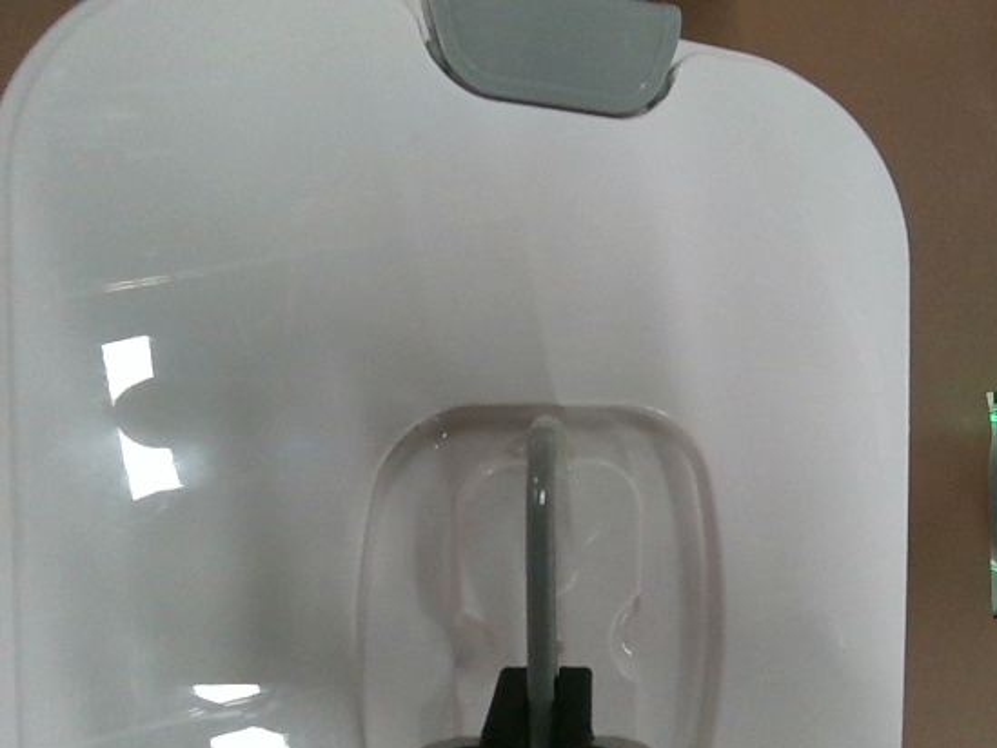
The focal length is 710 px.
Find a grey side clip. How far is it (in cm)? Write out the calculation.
Location: (583, 55)
Edge pixels: (436, 58), (672, 58)
Span in the image = 672 − 436 = 236 px
Real span ≈ 6.7 cm
Distance = focal length × real span / span in the image = 710 × 6.7 / 236 = 20.2 cm
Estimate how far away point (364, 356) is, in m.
0.201
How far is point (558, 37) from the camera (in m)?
0.197
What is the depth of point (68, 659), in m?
0.171
